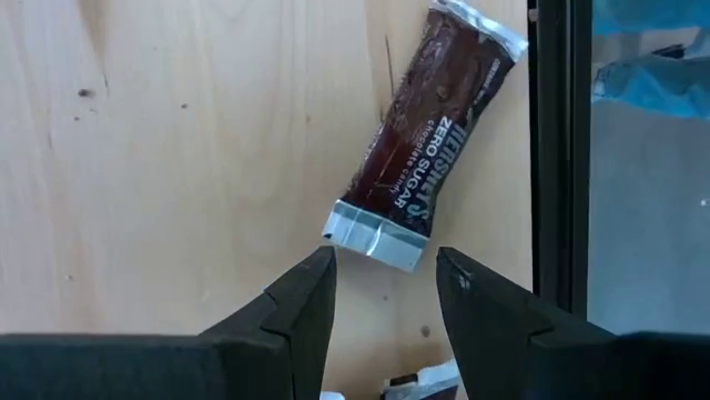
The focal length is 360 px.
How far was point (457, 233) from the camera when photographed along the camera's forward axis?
12.3 cm

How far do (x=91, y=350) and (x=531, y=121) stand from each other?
128 mm

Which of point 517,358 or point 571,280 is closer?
point 517,358

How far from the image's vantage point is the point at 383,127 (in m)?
0.108

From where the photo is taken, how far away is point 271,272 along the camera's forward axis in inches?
4.46

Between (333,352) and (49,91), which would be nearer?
(49,91)

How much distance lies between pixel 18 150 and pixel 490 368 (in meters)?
0.128

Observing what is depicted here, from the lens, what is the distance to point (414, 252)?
0.110m

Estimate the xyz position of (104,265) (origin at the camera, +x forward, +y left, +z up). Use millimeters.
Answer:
(103, 73, -18)

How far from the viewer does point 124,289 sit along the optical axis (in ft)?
0.346

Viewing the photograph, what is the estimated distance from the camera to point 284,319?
6.3cm

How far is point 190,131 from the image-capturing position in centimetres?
10.1

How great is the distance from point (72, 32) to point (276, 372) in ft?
0.328

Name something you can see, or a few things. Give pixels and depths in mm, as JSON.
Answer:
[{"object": "black frame rail", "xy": [551, 156], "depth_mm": 122}, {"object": "dark brown candy bar", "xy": [427, 139], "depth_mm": 106}]

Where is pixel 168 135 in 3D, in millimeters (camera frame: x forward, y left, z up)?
(100, 53, 19)

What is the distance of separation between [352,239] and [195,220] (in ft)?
0.153

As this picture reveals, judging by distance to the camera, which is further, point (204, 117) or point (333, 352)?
point (333, 352)

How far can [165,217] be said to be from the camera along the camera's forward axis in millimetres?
104
